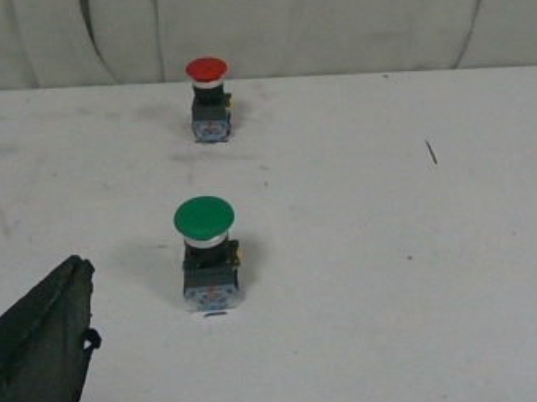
> How far left/right must the TCP travel to sit in line with the green button at x=203, y=219, in cm? Just the number. Count right as positive.
-5.3
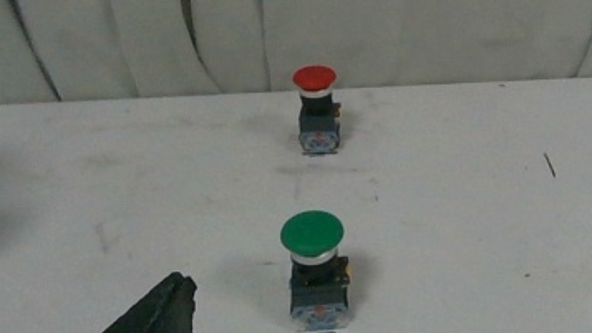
> How far left/right must the TCP travel to sit in line with the green button at x=310, y=234, in cm? Just the number. Use signs: + is right.
-5.3
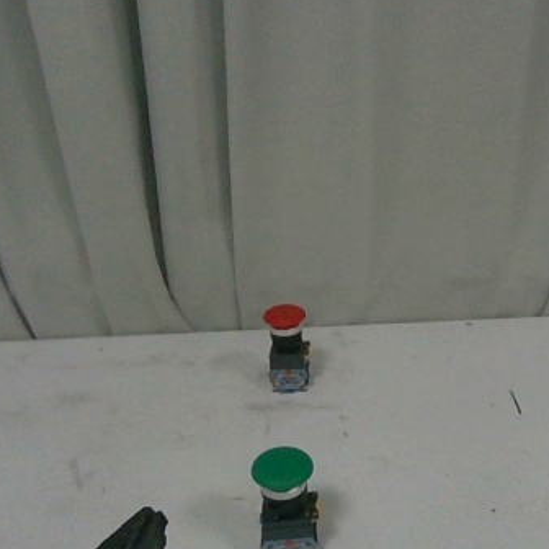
> How far left/right must the TCP travel to sit in line with the green button at x=280, y=469, in cm? Just the number. Use signs: + is right.
-5.3
